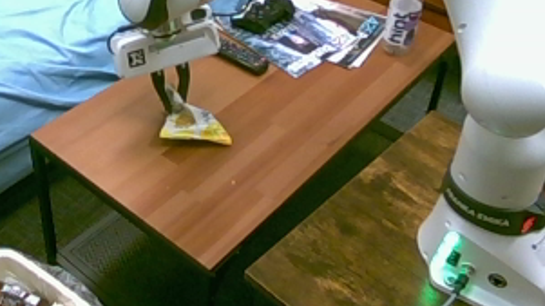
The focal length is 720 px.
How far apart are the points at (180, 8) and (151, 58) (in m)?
0.185
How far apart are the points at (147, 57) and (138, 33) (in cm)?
4.6
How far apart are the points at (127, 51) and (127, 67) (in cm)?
3.1
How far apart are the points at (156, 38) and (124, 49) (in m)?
0.061
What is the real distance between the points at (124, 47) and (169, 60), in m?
0.092
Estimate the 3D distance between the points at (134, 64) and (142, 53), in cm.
2.3
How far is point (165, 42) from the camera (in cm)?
129.8
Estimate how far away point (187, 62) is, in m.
1.333
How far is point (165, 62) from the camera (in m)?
1.308
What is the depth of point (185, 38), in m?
1.310
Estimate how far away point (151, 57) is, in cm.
129.5
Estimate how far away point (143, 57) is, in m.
1.290
